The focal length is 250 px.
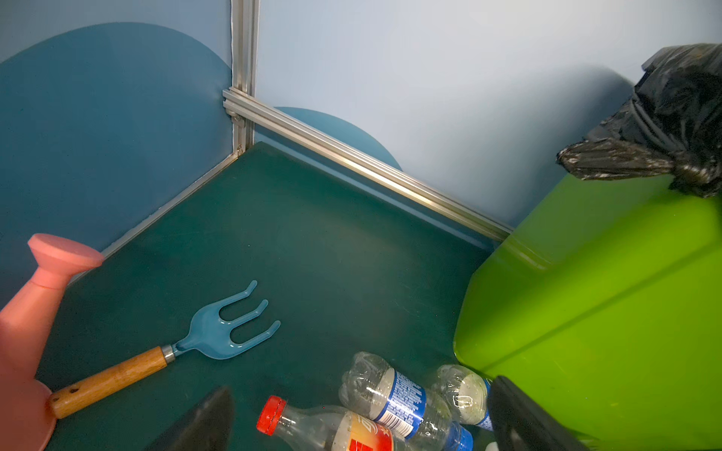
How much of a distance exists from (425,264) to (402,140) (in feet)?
0.77

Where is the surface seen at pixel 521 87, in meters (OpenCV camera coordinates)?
(0.261, -0.237, 0.402)

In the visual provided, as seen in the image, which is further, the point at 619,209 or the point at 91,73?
the point at 91,73

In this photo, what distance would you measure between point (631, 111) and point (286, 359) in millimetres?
454

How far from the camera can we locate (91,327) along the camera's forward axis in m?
0.27

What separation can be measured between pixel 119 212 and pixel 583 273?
1.884 ft

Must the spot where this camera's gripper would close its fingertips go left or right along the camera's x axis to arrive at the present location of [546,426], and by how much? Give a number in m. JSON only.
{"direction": "right", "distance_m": 0.052}

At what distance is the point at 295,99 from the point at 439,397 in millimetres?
534

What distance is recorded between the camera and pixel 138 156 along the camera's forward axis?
357mm

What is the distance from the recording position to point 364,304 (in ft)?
1.30

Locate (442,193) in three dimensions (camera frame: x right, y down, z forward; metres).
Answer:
(0.174, -0.100, 0.511)

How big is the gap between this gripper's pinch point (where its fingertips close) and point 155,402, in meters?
0.27

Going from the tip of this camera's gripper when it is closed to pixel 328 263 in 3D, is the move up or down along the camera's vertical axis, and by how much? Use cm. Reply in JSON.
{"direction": "up", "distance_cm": 2.4}

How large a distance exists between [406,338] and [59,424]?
1.226ft

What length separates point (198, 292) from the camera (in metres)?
0.32

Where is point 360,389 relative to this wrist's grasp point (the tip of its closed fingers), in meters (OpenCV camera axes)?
(0.005, 0.093, 0.181)

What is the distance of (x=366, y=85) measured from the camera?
0.46m

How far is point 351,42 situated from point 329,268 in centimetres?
35.5

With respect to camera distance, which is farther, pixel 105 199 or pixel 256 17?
pixel 256 17

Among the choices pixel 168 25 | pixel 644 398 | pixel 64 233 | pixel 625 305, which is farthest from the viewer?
pixel 168 25

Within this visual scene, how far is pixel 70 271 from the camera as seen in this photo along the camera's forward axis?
0.20 metres

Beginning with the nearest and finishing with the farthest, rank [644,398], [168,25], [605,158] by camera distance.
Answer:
[605,158], [644,398], [168,25]

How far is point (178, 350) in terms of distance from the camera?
0.27 meters

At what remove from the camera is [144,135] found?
353mm

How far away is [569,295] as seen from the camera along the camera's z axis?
258mm

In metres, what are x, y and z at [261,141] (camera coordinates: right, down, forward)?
(-0.209, -0.214, 0.554)
